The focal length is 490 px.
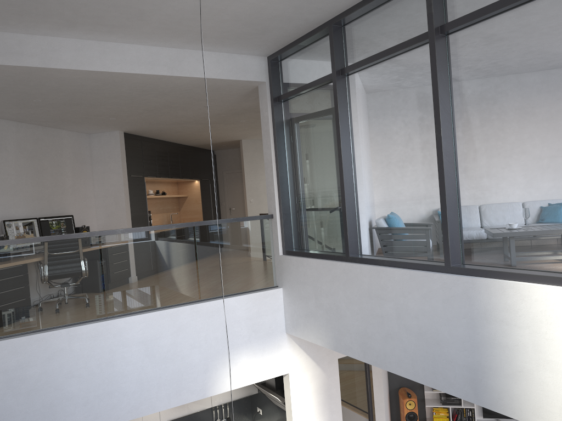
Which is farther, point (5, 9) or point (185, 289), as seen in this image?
point (185, 289)

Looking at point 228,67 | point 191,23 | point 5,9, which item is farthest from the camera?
point 228,67

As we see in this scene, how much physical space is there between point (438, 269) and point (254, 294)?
97.5 inches

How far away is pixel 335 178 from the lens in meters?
5.11

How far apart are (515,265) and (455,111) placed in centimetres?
123

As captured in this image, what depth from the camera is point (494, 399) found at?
3.46 metres

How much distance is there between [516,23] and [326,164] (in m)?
2.36

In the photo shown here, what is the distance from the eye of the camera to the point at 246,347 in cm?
564

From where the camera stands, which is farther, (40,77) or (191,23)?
(40,77)

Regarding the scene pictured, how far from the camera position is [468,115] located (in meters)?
3.66

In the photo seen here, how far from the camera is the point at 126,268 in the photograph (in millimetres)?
5068

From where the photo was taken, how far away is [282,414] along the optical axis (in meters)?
7.41

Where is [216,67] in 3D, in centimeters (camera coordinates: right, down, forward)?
(-73, -162, 552)

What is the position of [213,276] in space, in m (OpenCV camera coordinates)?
(-0.77, 0.76, 5.56)

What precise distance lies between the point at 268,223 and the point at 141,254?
5.18 feet

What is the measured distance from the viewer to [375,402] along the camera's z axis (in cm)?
754

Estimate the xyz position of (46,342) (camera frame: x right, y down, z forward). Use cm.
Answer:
(-220, 125, 458)

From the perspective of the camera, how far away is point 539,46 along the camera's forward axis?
3157 millimetres

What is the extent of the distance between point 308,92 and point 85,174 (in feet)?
16.1

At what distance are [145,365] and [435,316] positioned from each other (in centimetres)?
299

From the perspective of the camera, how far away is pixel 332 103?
506 centimetres

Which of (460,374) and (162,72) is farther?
(162,72)

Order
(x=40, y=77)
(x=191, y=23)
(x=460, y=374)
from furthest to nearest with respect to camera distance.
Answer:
(x=40, y=77)
(x=191, y=23)
(x=460, y=374)
